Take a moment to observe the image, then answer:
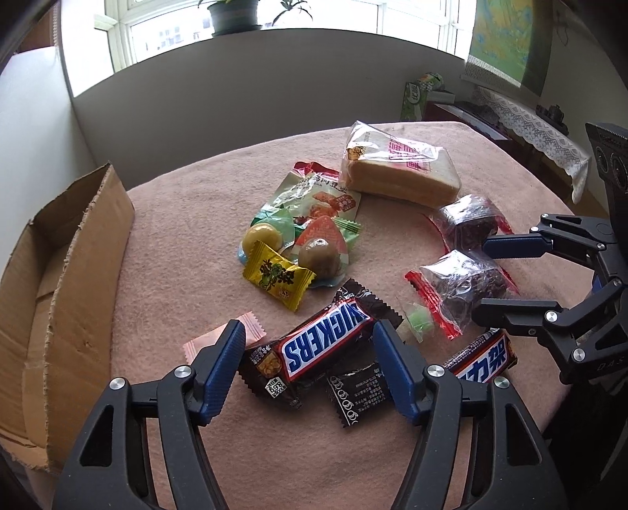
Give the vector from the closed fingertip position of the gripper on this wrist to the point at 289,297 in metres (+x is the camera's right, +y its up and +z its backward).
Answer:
(-0.012, 0.013, -0.011)

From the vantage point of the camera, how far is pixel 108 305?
5.03 inches

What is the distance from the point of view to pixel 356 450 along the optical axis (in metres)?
0.089

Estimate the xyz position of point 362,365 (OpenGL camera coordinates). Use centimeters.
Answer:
(2.7, -5.4, -11.5)

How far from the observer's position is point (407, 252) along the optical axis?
0.549ft

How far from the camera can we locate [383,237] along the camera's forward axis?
7.01 inches

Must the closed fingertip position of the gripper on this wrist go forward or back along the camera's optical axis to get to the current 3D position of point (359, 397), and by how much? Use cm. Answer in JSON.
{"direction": "back", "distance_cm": 2.9}

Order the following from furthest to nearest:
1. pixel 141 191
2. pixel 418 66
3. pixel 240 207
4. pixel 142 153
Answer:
1. pixel 418 66
2. pixel 142 153
3. pixel 141 191
4. pixel 240 207

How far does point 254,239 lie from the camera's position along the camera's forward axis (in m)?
0.157

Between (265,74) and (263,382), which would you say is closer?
(263,382)

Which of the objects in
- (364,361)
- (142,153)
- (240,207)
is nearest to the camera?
(364,361)

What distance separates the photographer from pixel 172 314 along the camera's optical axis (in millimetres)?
139

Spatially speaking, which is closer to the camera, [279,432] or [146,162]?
[279,432]

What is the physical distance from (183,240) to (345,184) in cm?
14.5

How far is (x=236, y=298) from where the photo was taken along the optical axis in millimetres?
148

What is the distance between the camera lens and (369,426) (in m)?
0.097

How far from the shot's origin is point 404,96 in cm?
73.5

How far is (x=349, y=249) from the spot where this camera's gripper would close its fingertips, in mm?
63

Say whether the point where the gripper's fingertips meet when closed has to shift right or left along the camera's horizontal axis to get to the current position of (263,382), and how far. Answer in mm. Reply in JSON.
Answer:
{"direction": "left", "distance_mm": 22}

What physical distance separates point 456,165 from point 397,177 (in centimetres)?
15.2

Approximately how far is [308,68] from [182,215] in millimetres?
647

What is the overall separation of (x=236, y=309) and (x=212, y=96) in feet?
2.099

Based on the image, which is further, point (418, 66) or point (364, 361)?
point (418, 66)

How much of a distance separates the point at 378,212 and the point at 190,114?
0.617 m

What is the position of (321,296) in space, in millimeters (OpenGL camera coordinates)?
(7, -22, -147)

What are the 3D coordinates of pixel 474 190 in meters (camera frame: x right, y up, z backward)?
(0.189, 0.080, -0.222)

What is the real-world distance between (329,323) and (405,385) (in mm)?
52
